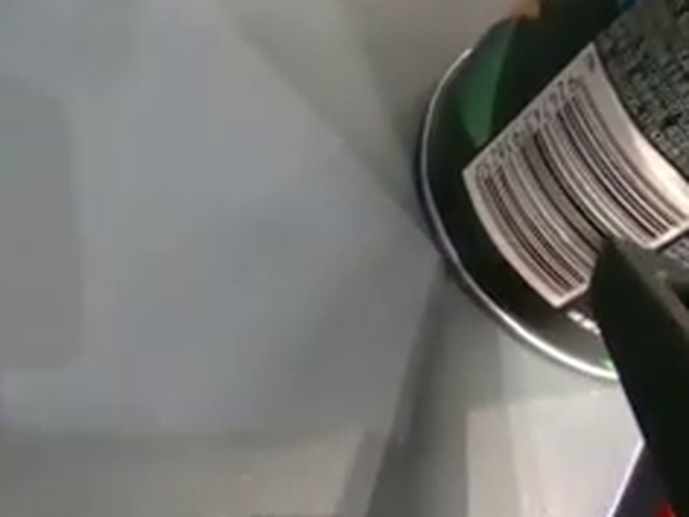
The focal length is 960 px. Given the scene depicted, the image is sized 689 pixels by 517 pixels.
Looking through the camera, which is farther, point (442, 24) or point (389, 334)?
point (442, 24)

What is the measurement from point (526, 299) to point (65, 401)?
0.224 feet

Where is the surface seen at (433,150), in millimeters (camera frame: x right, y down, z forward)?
(13, -16, 156)

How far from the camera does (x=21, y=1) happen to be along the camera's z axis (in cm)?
14.9

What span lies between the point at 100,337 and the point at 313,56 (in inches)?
2.39

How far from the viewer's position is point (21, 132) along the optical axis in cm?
14.0

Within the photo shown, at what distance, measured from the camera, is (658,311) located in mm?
118

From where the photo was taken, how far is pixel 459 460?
0.140 metres

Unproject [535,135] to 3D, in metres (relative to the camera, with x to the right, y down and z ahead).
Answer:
(0.024, -0.016, 0.135)

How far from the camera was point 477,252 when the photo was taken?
0.487 feet

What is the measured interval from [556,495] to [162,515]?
0.058 metres

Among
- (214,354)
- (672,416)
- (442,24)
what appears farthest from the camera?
(442,24)

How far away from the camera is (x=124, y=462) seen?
125 mm

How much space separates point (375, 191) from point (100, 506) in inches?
2.56

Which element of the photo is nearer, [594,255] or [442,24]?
[594,255]

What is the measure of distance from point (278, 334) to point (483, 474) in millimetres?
35

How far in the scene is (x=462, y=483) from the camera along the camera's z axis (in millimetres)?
139

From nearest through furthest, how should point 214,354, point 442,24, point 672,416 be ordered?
1. point 672,416
2. point 214,354
3. point 442,24

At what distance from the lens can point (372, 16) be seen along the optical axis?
16.8 cm

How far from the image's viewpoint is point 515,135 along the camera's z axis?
0.138 meters

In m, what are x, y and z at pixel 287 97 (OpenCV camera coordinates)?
(-0.010, -0.026, 0.157)

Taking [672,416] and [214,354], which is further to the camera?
[214,354]
